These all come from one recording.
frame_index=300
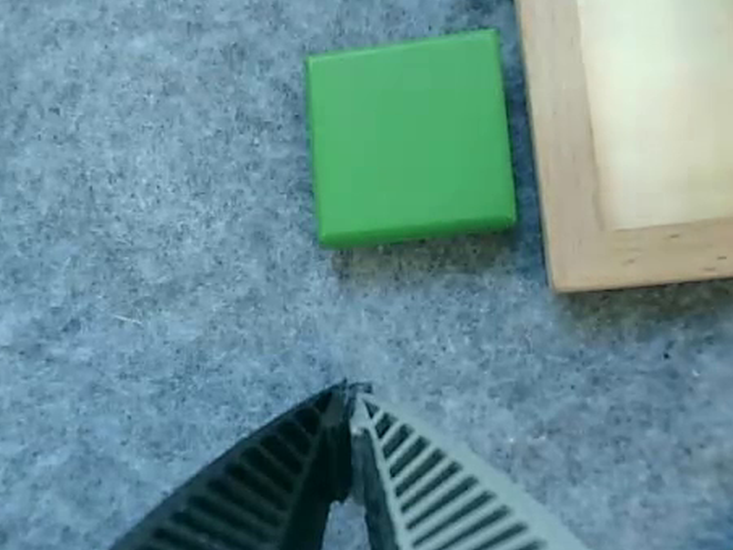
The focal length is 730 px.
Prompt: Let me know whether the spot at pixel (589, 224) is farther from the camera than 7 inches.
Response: no

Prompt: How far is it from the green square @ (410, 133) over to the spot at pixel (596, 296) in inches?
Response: about 1.7 inches

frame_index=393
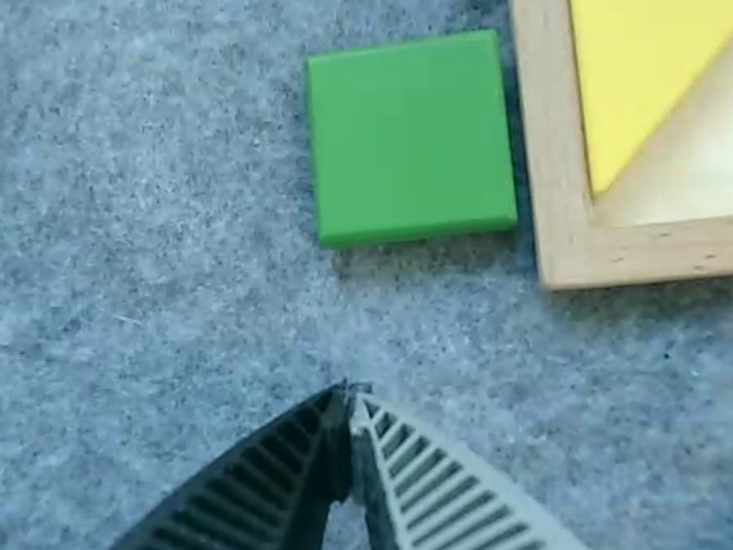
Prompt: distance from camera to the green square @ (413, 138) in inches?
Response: about 4.9 inches

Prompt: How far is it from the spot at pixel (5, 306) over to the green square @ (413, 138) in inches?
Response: about 3.3 inches

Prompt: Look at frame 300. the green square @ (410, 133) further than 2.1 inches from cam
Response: yes

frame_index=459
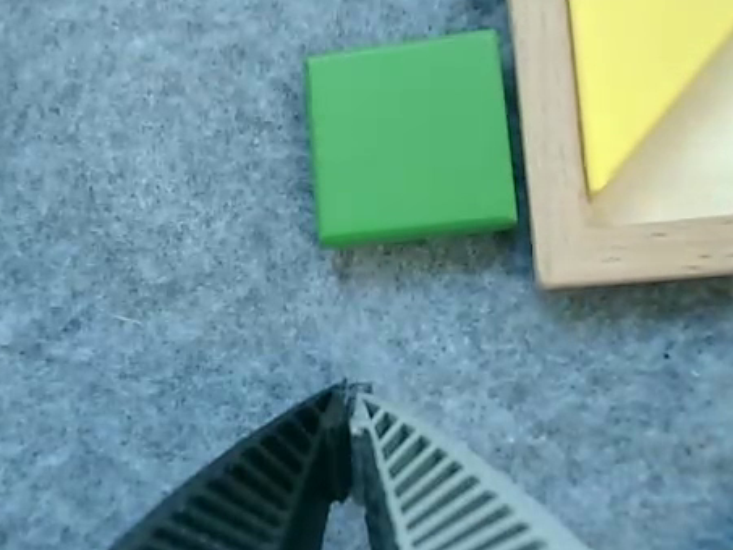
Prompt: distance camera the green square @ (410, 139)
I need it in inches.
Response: about 4.9 inches

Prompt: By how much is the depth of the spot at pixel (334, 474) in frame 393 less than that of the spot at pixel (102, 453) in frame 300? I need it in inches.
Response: 0.8 inches

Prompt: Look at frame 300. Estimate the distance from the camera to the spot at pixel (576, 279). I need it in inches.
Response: about 4.7 inches

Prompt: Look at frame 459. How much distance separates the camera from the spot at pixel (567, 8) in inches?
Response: about 4.9 inches

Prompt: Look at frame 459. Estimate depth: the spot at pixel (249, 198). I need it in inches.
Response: about 5.4 inches

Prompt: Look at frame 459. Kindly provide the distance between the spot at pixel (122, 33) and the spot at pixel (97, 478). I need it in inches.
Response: about 3.3 inches

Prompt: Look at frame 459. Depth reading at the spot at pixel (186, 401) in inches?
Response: about 5.3 inches

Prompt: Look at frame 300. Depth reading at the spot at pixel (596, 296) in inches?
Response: about 5.0 inches

